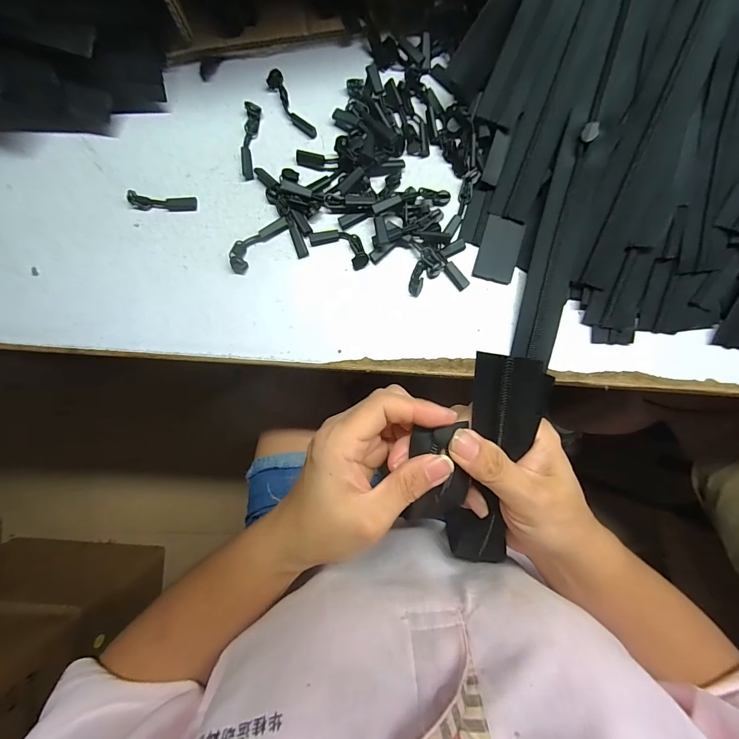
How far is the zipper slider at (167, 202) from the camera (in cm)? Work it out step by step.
Edges: (126, 199), (197, 207)
True size ~ 5.8 cm
Size in pixels = sqrt((197 - 126)**2 + (207 - 199)**2) = 71 px
Focal length ~ 360 px
Distance from the camera = focal length * true size / size in pixels = 360 * 5.8 / 71 = 29.4 cm
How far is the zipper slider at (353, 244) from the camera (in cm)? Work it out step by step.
Edges: (311, 233), (367, 264)
True size ~ 5.2 cm
Size in pixels = sqrt((367 - 311)**2 + (264 - 233)**2) = 64 px
Distance from the camera = focal length * true size / size in pixels = 360 * 5.2 / 64 = 29.2 cm
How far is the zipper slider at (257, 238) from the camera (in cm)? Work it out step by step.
Edges: (283, 217), (232, 270)
True size ~ 5.9 cm
Size in pixels = sqrt((283 - 232)**2 + (270 - 217)**2) = 74 px
Distance from the camera = focal length * true size / size in pixels = 360 * 5.9 / 74 = 28.7 cm
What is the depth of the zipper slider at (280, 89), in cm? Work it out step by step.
Edges: (269, 72), (310, 139)
True size ~ 6.4 cm
Size in pixels = sqrt((310 - 269)**2 + (139 - 72)**2) = 79 px
Distance from the camera = focal length * true size / size in pixels = 360 * 6.4 / 79 = 29.2 cm
